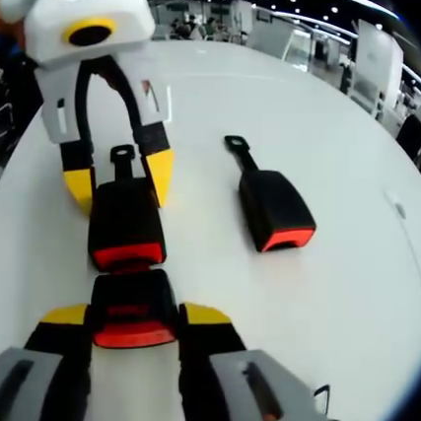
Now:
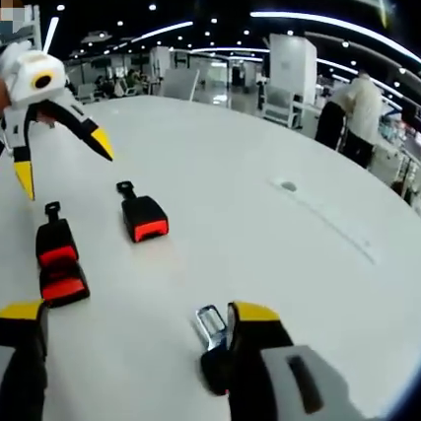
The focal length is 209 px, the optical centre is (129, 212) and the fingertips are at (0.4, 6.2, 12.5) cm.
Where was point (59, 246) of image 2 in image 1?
[132, 245]
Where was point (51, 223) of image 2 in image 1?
[119, 181]
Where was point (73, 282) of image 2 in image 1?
[155, 331]
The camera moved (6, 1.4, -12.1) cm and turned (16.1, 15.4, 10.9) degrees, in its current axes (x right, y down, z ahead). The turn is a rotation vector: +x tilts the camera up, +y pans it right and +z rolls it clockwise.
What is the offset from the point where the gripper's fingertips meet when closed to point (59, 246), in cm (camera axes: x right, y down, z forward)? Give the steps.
In image 1: (132, 245)
Lens distortion: small
Without the rotation = (132, 245) rotated by (-16.1, -15.4, -10.9) degrees = (85, 316)
Shift in y = 316 - 246 = 70 px
Pixels from centre = 316 - 212 = 104 px
Depth = (focal length · move down - pixels from centre · move ahead) / shift = (209 · 1.4 - 104 · (-12.1)) / 70 = (292.6 - (-1258.4)) / 70 = 1551 / 70 = 22.2 cm
Right of the camera ≈ -7.8 cm
Down from the camera ≈ 3.8 cm
Offset = (right, down, depth) - fingertips = (-7.8, 3.8, 22.2) - (0.4, 6.2, 12.5) = (-8.2, -2.4, 9.7) cm
Between the fingers? no
